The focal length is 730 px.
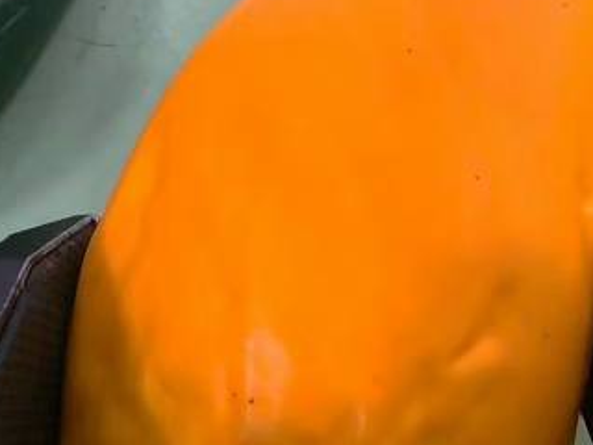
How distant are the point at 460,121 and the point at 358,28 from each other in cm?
1.4

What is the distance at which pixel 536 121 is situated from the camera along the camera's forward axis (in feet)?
0.24

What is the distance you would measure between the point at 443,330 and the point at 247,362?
17 mm

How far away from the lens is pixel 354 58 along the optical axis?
0.07 m

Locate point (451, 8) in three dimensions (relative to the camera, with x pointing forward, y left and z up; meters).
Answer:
(0.075, -0.016, 0.022)

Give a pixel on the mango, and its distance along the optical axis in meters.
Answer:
(347, 273), 0.066 meters

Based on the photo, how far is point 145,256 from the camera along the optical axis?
72 millimetres

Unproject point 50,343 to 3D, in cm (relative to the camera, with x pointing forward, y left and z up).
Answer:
(7.5, 2.5, -1.3)

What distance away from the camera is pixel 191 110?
76 mm

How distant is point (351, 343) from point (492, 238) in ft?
0.05

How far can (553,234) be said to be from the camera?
7.1cm

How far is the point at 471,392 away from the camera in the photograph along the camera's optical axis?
0.07 m

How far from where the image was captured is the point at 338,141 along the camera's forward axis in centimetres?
6.9

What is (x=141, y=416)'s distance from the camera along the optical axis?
6.8 centimetres

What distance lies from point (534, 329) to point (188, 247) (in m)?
0.03
